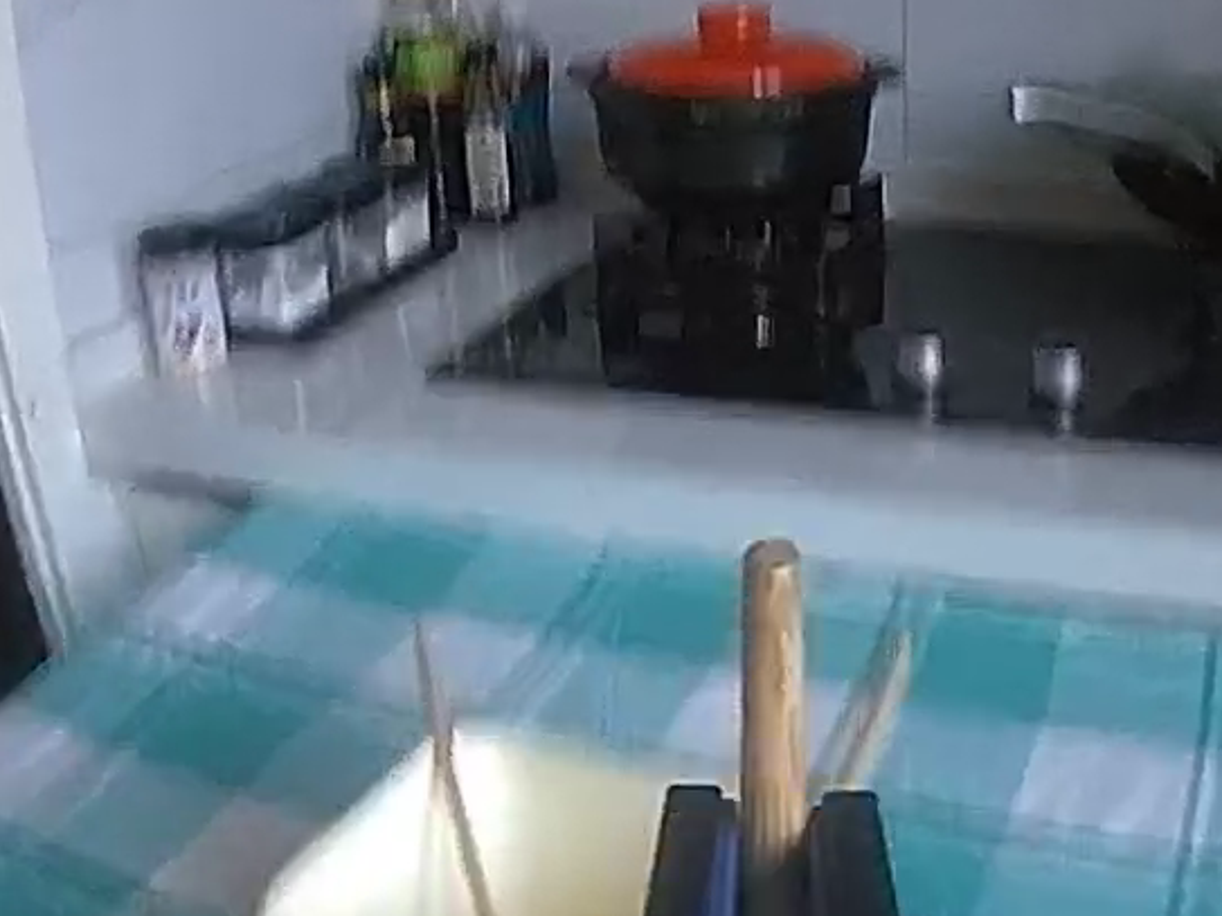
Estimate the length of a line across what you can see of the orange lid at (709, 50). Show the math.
Real size ≈ 17.5 cm
Edge pixels: (622, 50), (856, 50)
Size in the image = 856 - 622 = 234 px
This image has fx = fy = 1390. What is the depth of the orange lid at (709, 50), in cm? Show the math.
Distance from the camera = focal length * real size / size in the image = 1390 * 17.5 / 234 = 104.0 cm
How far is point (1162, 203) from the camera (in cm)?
90.0
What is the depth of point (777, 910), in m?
0.118
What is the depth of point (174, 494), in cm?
94.4
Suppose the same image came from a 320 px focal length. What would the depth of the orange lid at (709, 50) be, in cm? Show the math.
Distance from the camera = focal length * real size / size in the image = 320 * 17.5 / 234 = 23.9 cm
